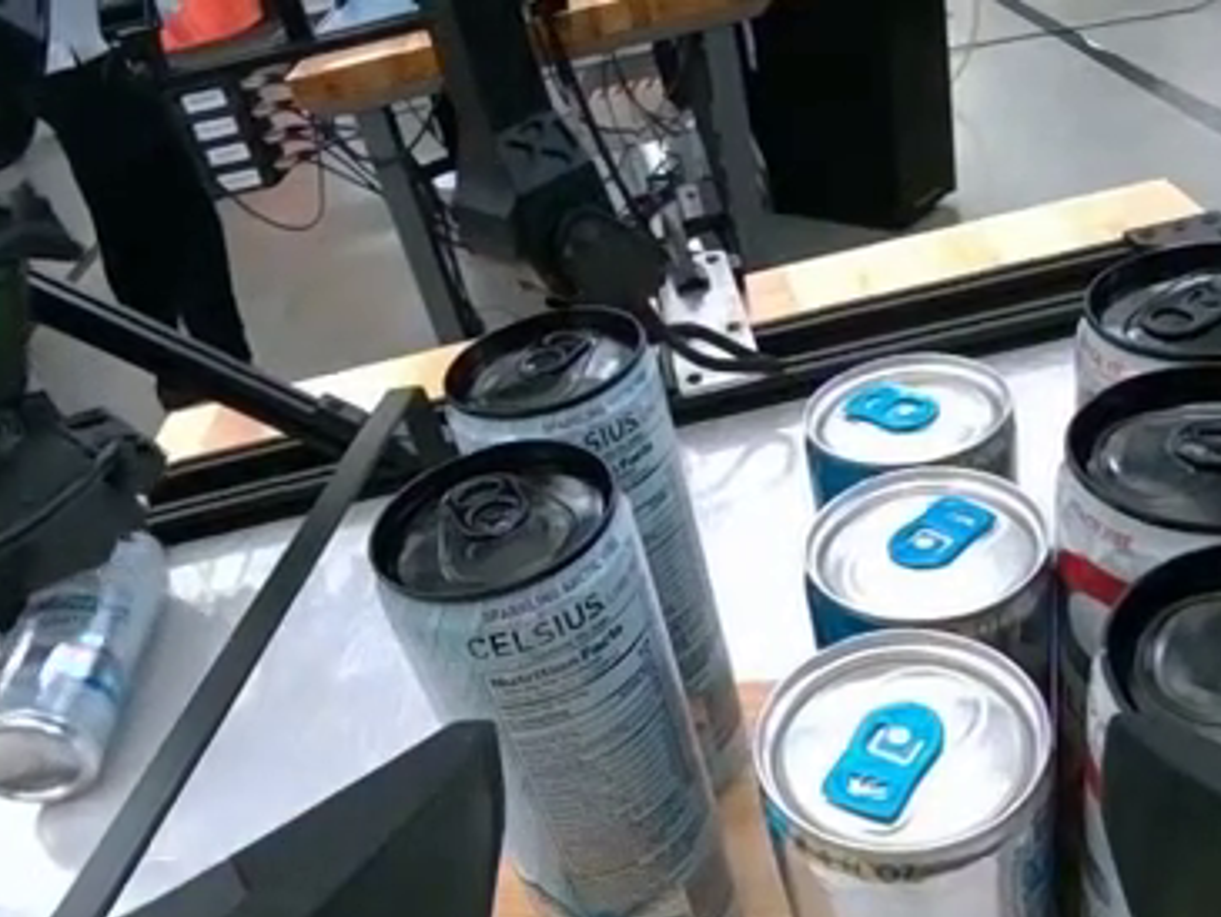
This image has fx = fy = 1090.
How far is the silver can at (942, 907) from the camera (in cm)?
20.2
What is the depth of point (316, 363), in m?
2.531
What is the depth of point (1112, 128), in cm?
276.5
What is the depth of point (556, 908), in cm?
28.3
